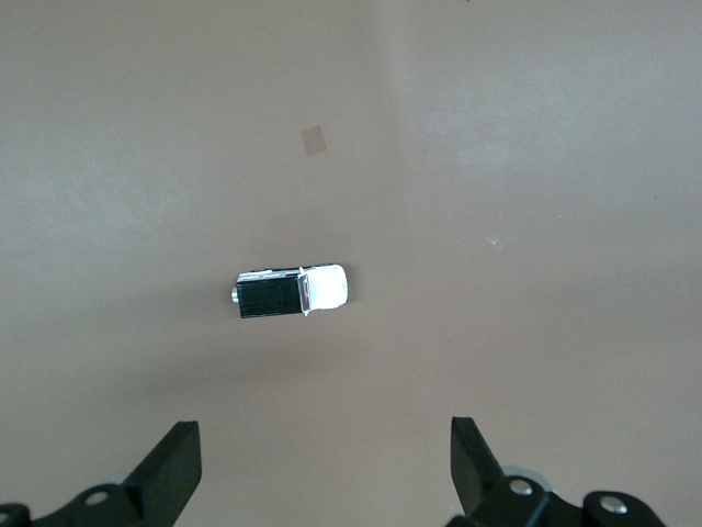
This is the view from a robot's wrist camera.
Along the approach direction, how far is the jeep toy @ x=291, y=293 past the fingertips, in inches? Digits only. 12.6
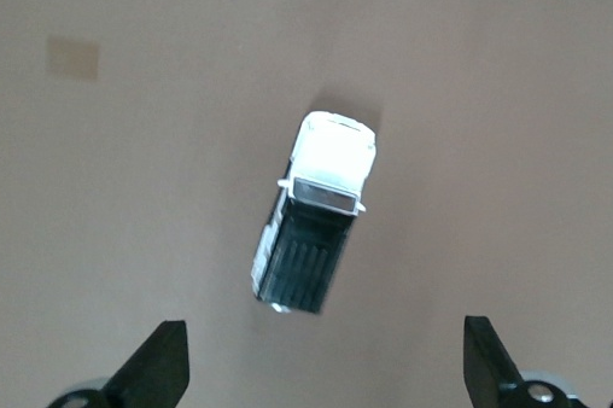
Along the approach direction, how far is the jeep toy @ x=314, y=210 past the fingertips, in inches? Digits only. 4.9
